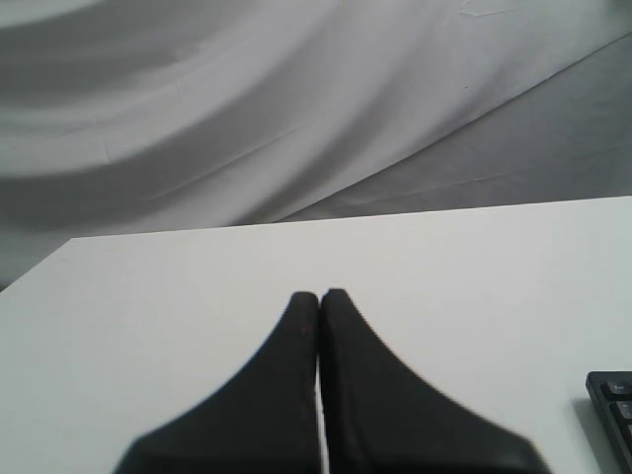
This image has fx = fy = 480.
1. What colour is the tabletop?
White
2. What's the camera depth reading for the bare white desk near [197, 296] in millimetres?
about 523 millimeters
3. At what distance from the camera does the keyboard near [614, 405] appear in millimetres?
about 295 millimeters
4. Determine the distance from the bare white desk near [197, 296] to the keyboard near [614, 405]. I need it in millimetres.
about 382 millimeters
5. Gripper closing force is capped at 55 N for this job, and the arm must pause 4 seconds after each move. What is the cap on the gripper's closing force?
The closing force is capped at 55 N.
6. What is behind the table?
A hanging cloth is behind the table.
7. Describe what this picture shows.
A mostly empty white table stands in front of a grey cloth backdrop, with a dark gripper at the bottom and part of a black object that looks like a keyboard at the right edge.
